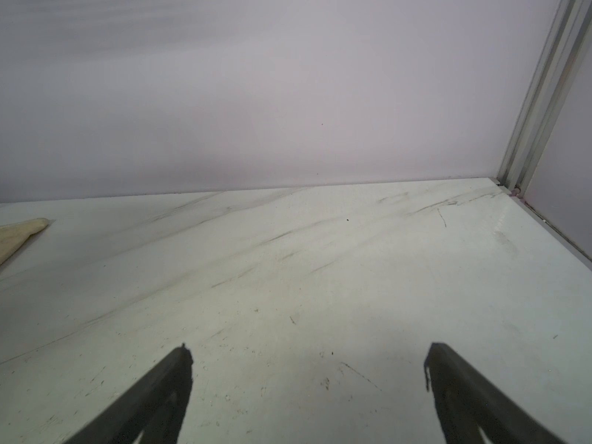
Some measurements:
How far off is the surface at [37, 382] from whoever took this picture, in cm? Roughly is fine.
21
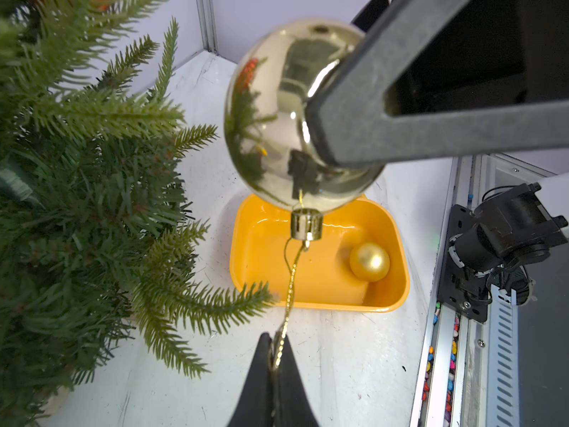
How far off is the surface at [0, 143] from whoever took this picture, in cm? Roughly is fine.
12
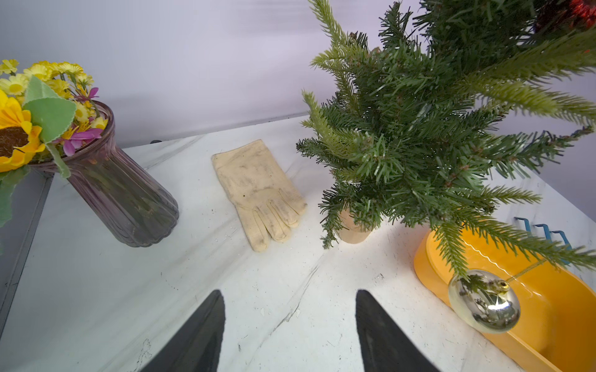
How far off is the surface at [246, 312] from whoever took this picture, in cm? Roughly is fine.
33
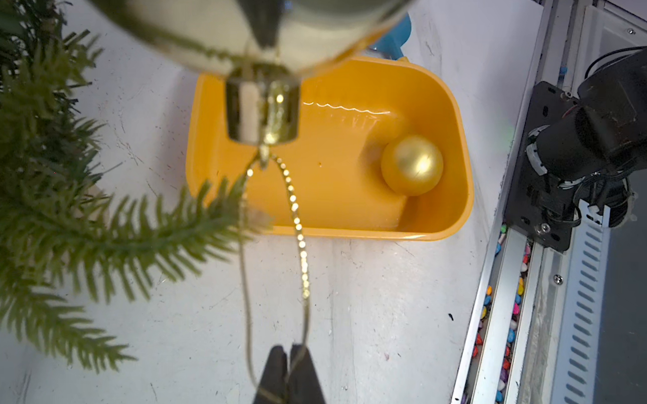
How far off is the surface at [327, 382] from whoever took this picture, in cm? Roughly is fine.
30
